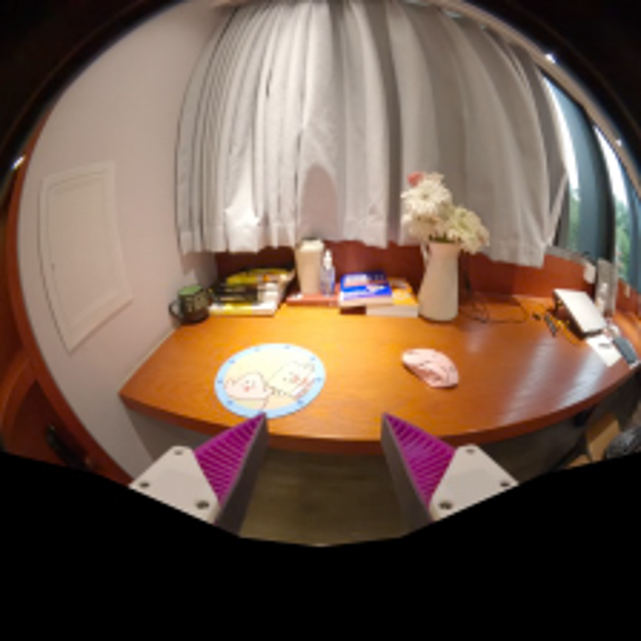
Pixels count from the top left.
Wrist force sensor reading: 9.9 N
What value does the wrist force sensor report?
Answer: It reports 9.9 N.
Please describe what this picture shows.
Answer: A wide-angle view shows a wooden desk in front of a drawn curtain, with a round placemat, a crumpled pink item, books, a mug and a vase of flowers on it, and two gripper fingers in the foreground.
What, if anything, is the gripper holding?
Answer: The gripper is not holding anything.
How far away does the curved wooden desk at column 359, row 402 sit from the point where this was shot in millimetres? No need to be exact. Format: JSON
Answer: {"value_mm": 407}
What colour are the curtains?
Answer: The curtains are a pale grey.
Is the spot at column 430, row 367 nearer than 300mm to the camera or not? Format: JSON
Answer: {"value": false}
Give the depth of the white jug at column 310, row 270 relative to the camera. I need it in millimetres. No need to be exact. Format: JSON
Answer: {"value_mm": 731}
